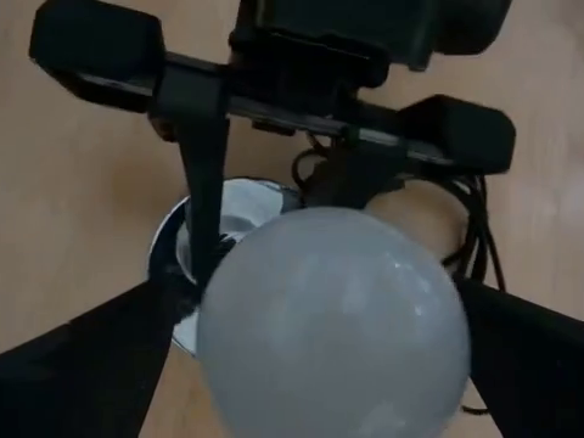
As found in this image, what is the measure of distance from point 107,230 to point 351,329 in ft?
0.517

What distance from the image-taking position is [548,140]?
0.313 meters

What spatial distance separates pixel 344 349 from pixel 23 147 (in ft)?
0.653

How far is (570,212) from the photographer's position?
0.297 m

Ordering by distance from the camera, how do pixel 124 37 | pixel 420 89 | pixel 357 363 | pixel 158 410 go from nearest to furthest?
pixel 357 363 → pixel 124 37 → pixel 158 410 → pixel 420 89

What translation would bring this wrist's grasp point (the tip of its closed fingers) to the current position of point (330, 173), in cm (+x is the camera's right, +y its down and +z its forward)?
(1.1, -3.9, 6.3)

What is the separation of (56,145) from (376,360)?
0.198 m

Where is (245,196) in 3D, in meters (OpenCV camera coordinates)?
(-0.025, -0.012, 0.206)

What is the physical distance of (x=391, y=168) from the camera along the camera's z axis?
16.0 centimetres

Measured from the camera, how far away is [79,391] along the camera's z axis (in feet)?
0.207

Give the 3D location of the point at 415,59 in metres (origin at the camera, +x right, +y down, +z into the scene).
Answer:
(0.030, -0.040, 0.099)

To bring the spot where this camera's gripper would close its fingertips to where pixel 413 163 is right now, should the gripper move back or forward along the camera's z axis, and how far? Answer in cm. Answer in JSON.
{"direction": "forward", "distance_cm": 5.2}

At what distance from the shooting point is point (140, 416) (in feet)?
0.280

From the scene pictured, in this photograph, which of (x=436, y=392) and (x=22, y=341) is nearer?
(x=436, y=392)

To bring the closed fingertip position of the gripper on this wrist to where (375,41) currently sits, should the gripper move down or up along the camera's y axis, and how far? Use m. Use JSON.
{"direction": "up", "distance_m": 0.063}

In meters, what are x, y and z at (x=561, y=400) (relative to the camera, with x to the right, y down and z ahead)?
(0.047, 0.032, 0.071)

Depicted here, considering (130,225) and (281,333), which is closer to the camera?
(281,333)

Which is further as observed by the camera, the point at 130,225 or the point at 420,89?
the point at 420,89

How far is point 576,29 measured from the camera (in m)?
0.357

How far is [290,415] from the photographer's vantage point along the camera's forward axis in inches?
3.23

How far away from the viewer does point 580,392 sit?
2.65 inches

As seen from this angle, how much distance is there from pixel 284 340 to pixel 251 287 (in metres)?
0.013

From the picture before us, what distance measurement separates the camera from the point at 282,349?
0.269 ft

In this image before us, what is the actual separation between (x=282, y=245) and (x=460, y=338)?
44 mm

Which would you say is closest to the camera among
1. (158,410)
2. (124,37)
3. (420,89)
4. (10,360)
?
(10,360)

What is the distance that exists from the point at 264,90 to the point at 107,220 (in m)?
0.111

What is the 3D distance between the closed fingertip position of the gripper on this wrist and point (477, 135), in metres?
0.094
